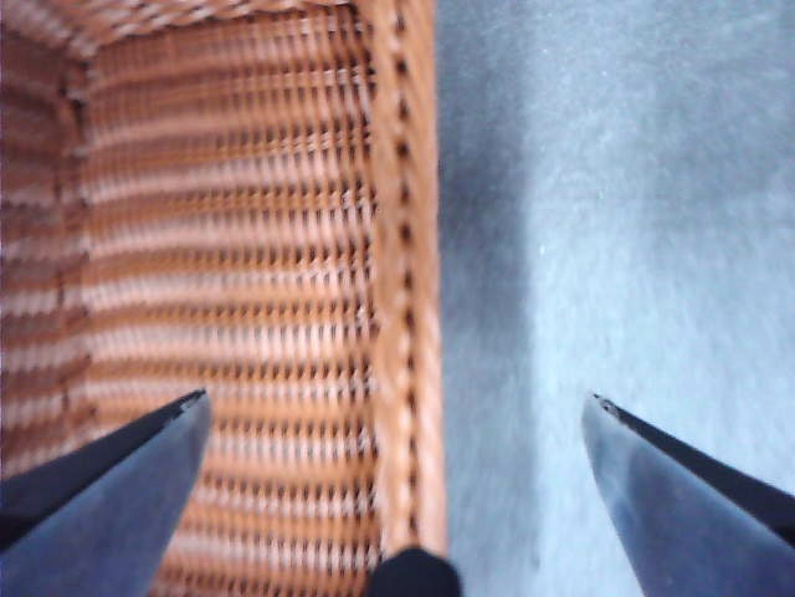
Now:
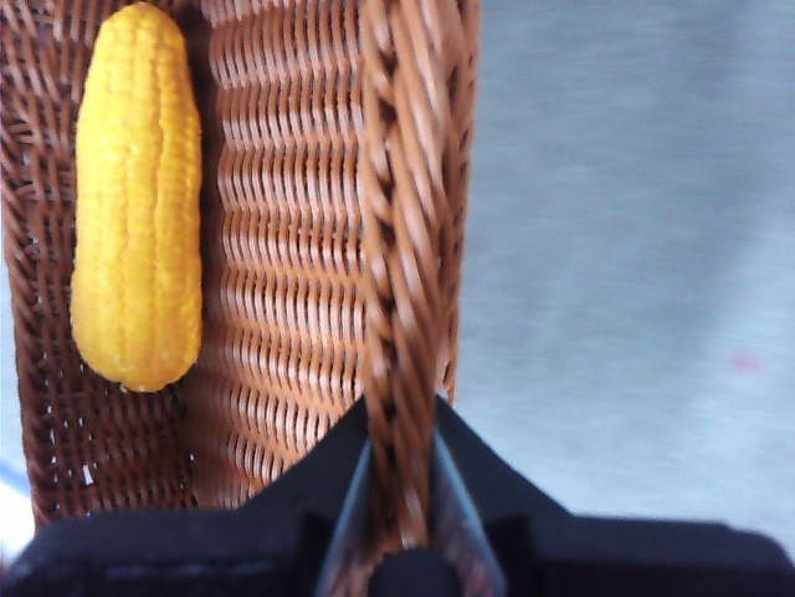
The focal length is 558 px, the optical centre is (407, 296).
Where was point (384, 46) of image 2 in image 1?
moved
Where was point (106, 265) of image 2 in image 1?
out of view
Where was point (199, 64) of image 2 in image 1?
out of view
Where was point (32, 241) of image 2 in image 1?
out of view
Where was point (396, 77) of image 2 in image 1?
moved
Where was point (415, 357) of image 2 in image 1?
moved
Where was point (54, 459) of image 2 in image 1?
out of view
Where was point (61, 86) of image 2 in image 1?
out of view
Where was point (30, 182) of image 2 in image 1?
out of view
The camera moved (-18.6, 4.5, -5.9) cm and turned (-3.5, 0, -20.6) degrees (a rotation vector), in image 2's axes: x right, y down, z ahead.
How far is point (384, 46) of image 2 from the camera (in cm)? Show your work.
Match in image 1: it moved, so can't triangulate
Depth ≈ 9.9 cm
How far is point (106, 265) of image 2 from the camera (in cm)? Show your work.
Match in image 1: out of view, so can't triangulate
Depth ≈ 19.9 cm
